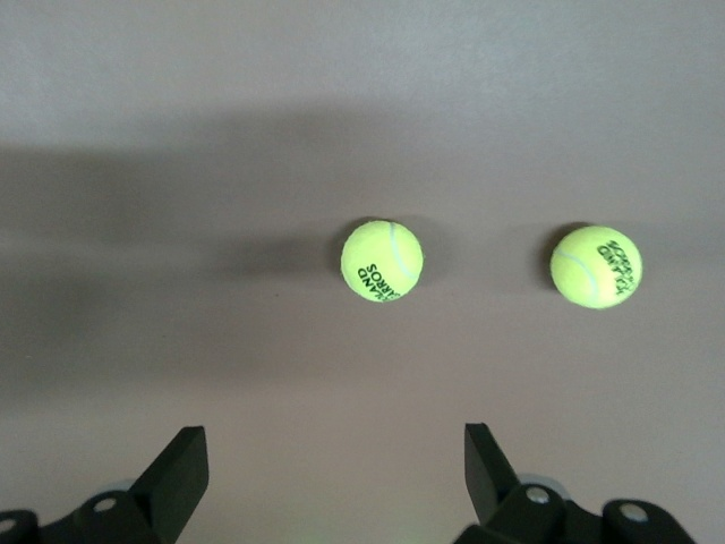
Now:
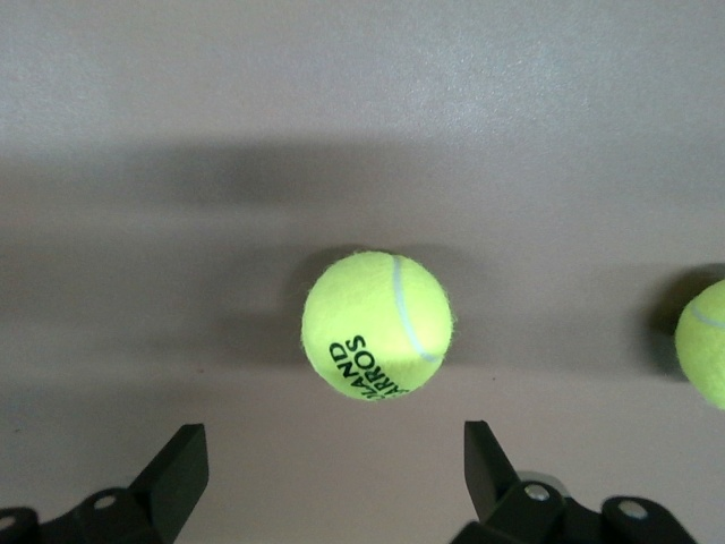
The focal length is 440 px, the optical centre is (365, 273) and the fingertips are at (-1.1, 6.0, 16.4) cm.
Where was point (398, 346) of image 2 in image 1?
[393, 270]
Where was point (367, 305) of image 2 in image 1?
[377, 249]
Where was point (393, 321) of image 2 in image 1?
[390, 258]
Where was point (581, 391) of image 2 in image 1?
[500, 300]
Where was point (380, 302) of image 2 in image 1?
[383, 247]
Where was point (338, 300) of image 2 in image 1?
[361, 247]
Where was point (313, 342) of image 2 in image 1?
[348, 269]
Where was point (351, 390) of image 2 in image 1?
[369, 294]
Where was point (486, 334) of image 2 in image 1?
[442, 266]
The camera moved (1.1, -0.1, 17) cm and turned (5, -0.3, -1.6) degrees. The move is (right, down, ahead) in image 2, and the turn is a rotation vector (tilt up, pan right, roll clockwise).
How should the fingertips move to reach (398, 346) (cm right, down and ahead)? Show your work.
In image 1: (393, 270)
Lens distortion: small
Without the rotation = (393, 270) rotated by (-5, 0.3, 1.6) degrees = (395, 309)
Parallax in y = 309 - 346 = -37 px
Pixels from centre = 309 - 273 = 36 px
Depth = (focal length · move down - pixels from centre · move ahead) / parallax = (440 · (-0.1) - 36 · 17) / (-37) = (-44 - 612) / (-37) = -656 / (-37) = 17.7 cm
Right of the camera = (x - centre x) · depth / focal length = (398 - 365) · 17.7 / 440 = 1.3 cm
Down from the camera = (y - centre y) · depth / focal length = (346 - 273) · 17.7 / 440 = 2.9 cm
From the fingertips = (right, down, depth) - fingertips = (1.3, 2.9, 17.7) - (-1.1, 6.0, 16.4) = (2.4, -3.1, 1.3) cm
Between the fingers? no
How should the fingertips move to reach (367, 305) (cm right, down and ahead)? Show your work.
In image 1: (377, 249)
Lens distortion: small
Without the rotation = (377, 249) rotated by (-5, 0.3, 1.6) degrees = (379, 288)
Parallax in y = 288 - 305 = -17 px
Pixels from centre = 288 - 273 = 15 px
Depth = (focal length · move down - pixels from centre · move ahead) / parallax = (440 · (-0.1) - 15 · 17) / (-17) = (-44 - 255) / (-17) = -299 / (-17) = 17.6 cm
Right of the camera = (x - centre x) · depth / focal length = (367 - 365) · 17.6 / 440 = 0.1 cm
Down from the camera = (y - centre y) · depth / focal length = (305 - 273) · 17.6 / 440 = 1.3 cm
From the fingertips = (right, down, depth) - fingertips = (0.1, 1.3, 17.6) - (-1.1, 6.0, 16.4) = (1.2, -4.7, 1.2) cm
Between the fingers? no
